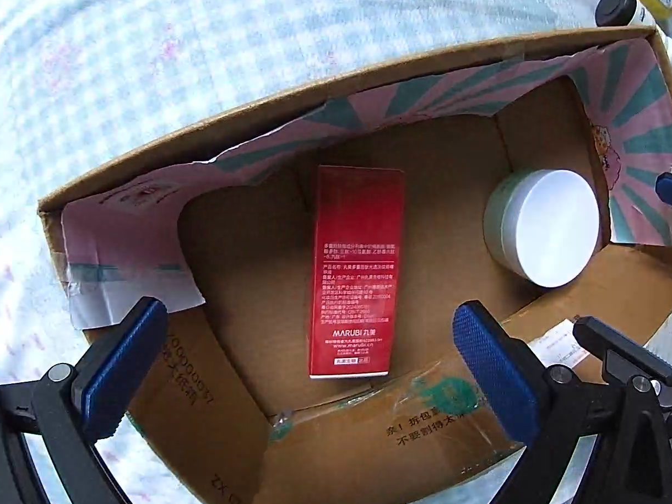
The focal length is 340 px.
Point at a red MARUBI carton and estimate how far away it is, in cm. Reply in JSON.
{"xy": [356, 270], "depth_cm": 15.2}
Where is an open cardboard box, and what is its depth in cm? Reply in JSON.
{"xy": [356, 484], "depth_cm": 11.8}
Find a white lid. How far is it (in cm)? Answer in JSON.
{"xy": [551, 234], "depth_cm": 15.4}
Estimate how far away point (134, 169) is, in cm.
9.6
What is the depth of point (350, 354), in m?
0.153
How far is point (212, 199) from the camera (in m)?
0.181
